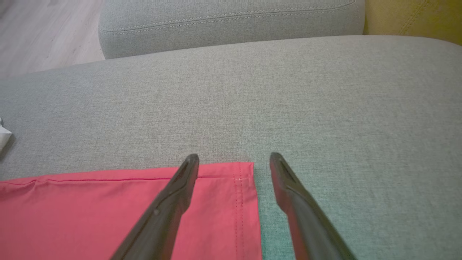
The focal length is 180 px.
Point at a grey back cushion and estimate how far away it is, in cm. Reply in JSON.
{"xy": [231, 25], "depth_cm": 31.7}
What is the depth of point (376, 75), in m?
0.188
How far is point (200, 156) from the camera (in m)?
0.159
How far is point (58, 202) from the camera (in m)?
0.154
